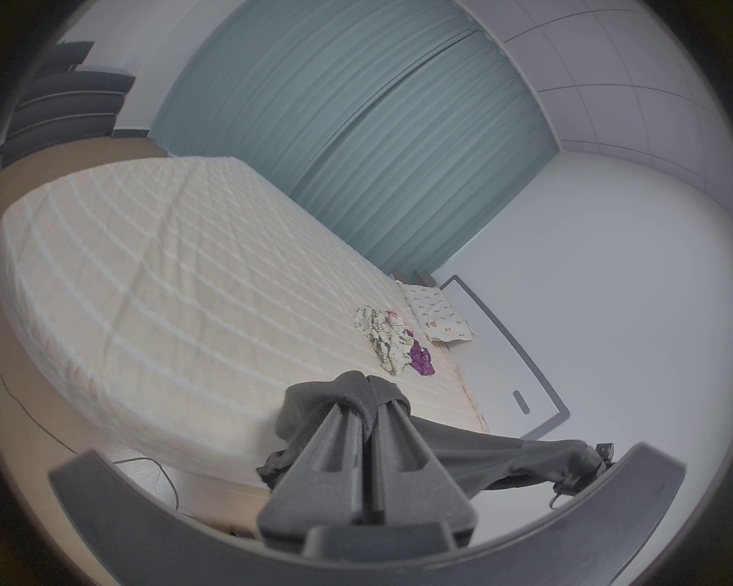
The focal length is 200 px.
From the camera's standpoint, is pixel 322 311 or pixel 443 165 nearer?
pixel 322 311

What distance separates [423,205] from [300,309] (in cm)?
161.6

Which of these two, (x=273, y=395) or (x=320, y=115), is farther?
(x=320, y=115)

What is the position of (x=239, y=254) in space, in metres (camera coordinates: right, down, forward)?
(-0.378, -0.116, 0.527)

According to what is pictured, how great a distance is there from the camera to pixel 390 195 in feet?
5.414

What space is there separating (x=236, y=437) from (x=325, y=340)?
1.175 feet

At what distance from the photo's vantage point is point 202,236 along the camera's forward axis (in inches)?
17.54

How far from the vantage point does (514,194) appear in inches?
67.37

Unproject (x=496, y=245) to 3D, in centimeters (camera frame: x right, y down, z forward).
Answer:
(123.3, -44.6, 163.0)

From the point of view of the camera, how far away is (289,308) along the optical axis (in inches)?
21.55

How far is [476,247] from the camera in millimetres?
1825

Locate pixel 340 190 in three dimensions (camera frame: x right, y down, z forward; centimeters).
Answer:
(-21.5, -87.8, 158.4)

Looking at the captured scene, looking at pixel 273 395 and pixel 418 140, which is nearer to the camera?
pixel 273 395

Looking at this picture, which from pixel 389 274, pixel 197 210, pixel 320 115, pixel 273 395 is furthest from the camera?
pixel 389 274

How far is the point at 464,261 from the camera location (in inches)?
72.91

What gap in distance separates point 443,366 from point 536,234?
54.07 inches

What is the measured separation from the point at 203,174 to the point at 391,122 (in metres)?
1.443

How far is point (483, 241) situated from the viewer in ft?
5.862

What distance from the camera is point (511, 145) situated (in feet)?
4.642

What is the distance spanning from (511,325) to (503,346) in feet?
0.552

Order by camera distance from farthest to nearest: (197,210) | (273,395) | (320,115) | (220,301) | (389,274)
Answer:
(389,274) → (320,115) → (197,210) → (220,301) → (273,395)

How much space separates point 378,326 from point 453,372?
82.5 centimetres

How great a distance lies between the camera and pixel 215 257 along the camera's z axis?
443mm
